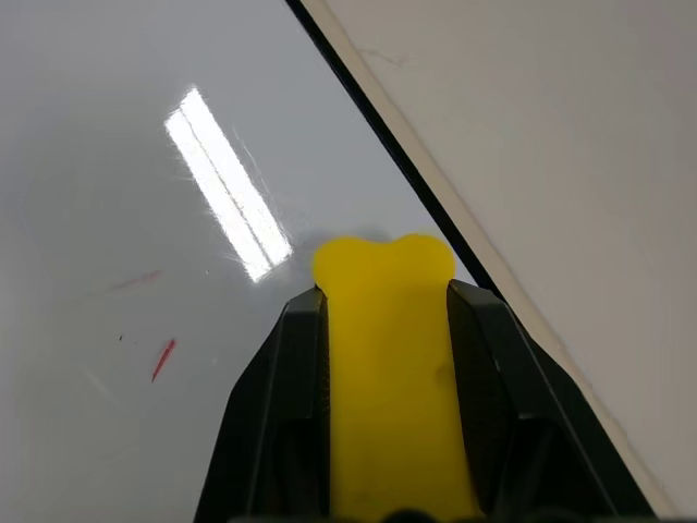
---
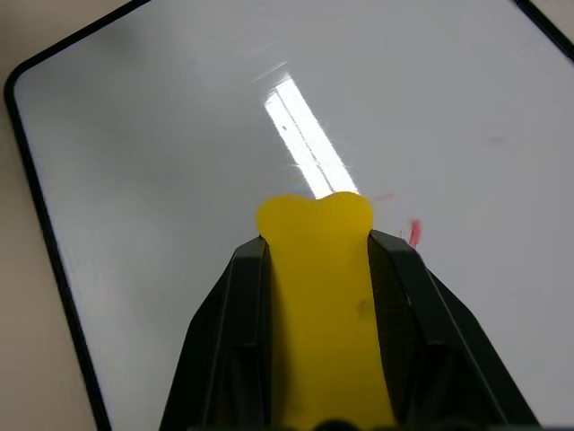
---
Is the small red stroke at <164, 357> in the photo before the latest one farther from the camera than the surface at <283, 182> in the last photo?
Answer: no
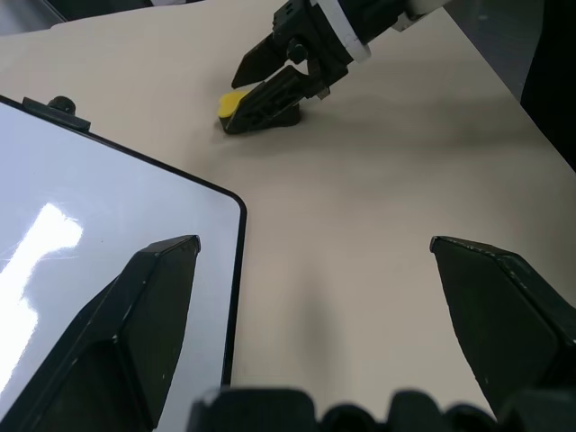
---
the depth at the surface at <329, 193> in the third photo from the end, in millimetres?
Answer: 123 millimeters
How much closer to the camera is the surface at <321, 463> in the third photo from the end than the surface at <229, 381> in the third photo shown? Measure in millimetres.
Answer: 110 millimeters
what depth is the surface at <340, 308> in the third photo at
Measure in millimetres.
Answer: 192 millimeters
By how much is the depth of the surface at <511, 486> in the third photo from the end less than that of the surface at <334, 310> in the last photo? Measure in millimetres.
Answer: 126 millimeters
